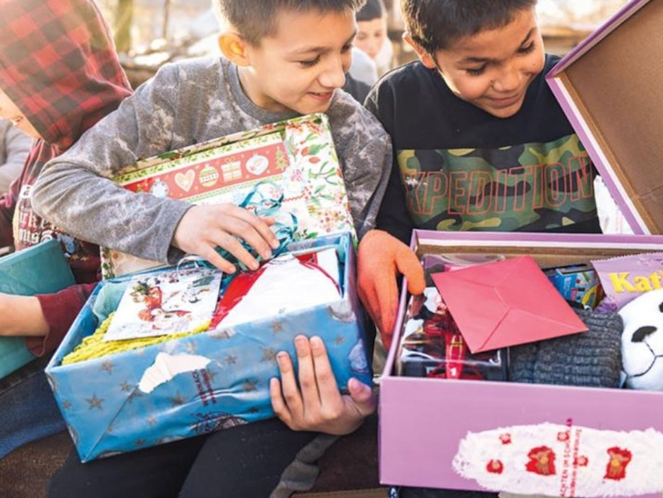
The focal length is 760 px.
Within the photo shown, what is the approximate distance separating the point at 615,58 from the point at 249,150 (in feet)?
2.15

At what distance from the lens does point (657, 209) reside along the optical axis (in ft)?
4.31

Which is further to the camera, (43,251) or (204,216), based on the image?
(43,251)

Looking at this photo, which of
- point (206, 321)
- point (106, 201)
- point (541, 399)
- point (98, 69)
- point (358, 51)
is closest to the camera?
point (541, 399)

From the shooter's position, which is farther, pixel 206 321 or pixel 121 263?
pixel 121 263

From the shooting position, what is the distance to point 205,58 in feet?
5.16

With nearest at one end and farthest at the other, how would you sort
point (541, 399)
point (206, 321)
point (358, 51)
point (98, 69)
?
point (541, 399)
point (206, 321)
point (98, 69)
point (358, 51)

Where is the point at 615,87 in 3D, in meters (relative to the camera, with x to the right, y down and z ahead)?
(0.49, -0.28, 1.26)

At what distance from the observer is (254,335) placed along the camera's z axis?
1066mm

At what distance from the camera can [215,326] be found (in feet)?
3.57

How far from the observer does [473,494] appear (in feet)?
3.77

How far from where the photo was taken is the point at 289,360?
1.07 m

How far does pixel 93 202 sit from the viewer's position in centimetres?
133

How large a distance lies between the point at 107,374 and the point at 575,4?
1027 centimetres

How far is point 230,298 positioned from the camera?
1168 millimetres

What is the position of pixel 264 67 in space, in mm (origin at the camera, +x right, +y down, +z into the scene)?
(-123, -335, 1424)

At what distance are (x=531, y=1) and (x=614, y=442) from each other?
2.85 ft

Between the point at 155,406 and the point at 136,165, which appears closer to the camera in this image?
the point at 155,406

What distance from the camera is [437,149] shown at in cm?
154

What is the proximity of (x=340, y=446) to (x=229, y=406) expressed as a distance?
28 cm

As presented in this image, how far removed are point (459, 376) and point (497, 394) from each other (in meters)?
0.11

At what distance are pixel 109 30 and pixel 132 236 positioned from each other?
0.66m

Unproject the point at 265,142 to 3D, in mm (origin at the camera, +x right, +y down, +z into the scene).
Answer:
(-115, -189, 1373)
